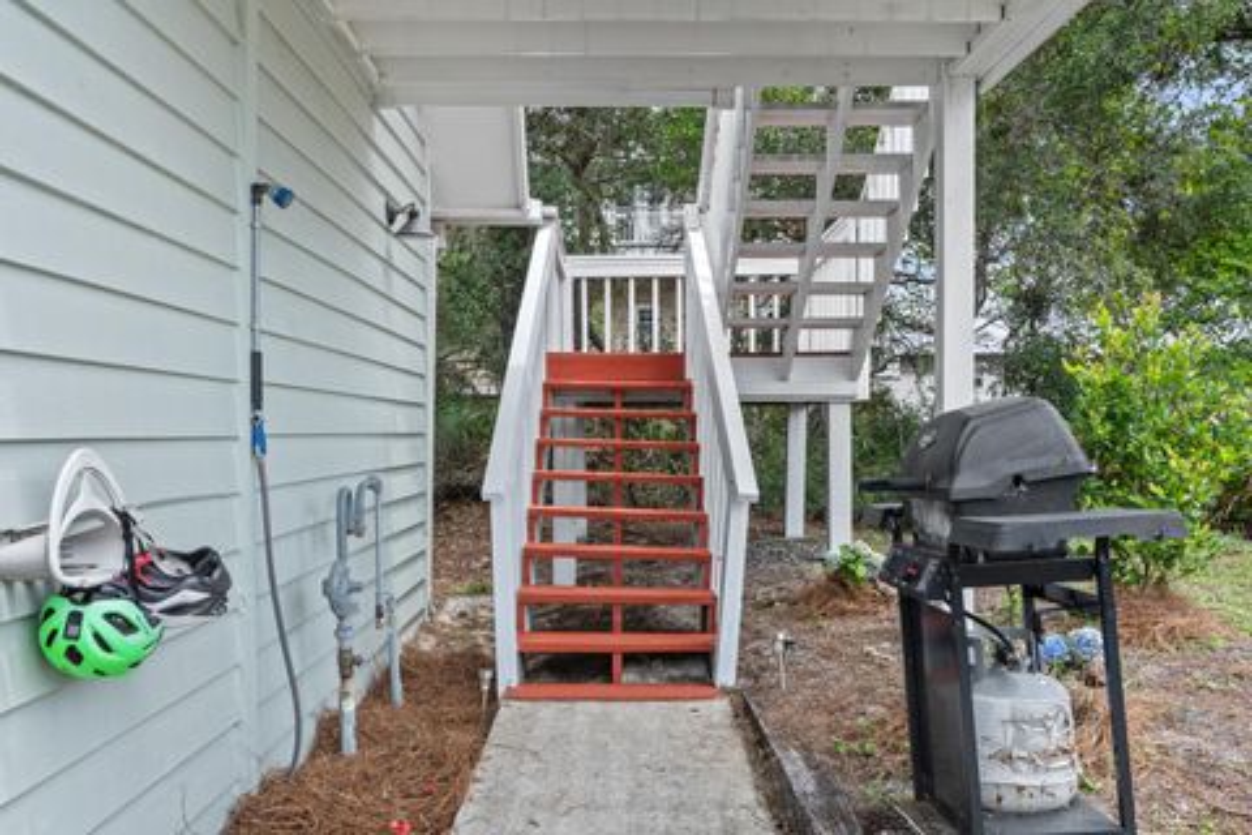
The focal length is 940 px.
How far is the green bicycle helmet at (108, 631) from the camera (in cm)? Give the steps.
Opposite edges: (36, 633), (161, 639)
Physical size ≈ 21.8 cm
Apparent size = √((161 − 36)² + (639 − 633)²) = 125 px
Depth = focal length × physical size ÷ apparent size = 940 × 21.8 ÷ 125 = 163.9 cm
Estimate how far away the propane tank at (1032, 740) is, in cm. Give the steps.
Opposite edges: (1024, 670), (1024, 813)
Physical size ≈ 32.2 cm
Apparent size = 813 − 670 = 143 px
Depth = focal length × physical size ÷ apparent size = 940 × 32.2 ÷ 143 = 211.7 cm
